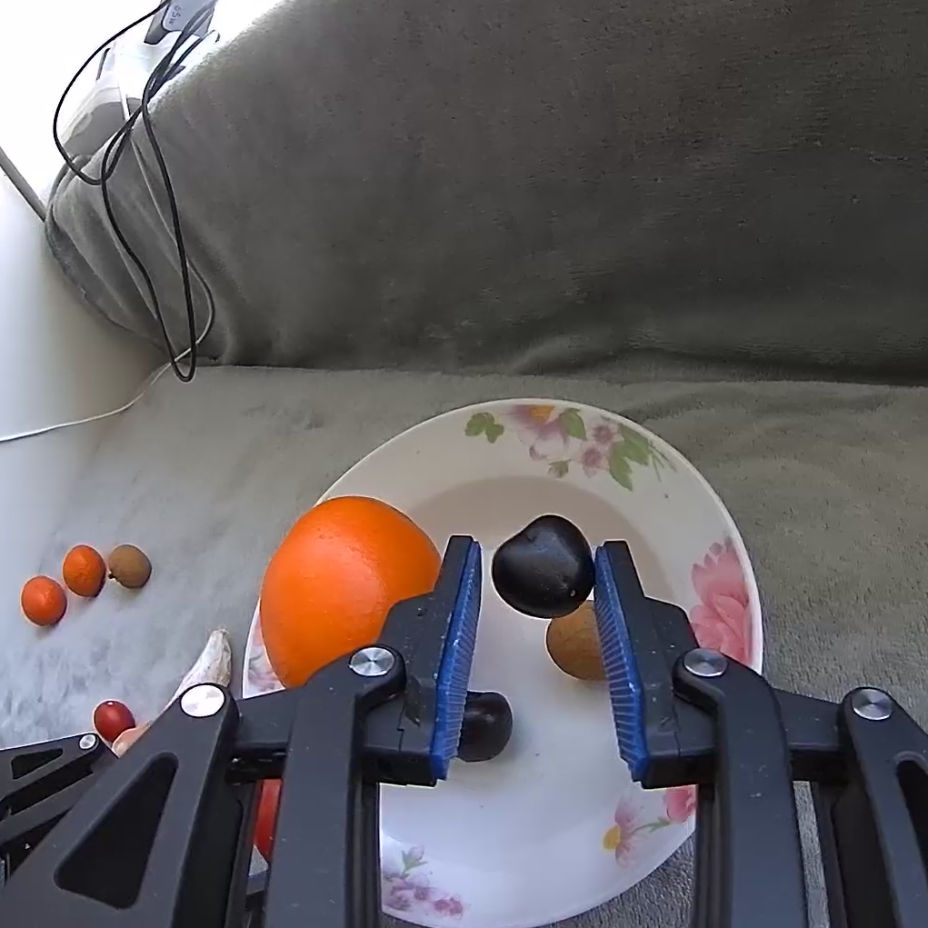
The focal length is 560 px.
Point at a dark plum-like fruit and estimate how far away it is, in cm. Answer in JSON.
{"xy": [543, 582], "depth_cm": 11.4}
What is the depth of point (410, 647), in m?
0.085
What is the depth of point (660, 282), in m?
0.218
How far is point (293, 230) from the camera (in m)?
0.262
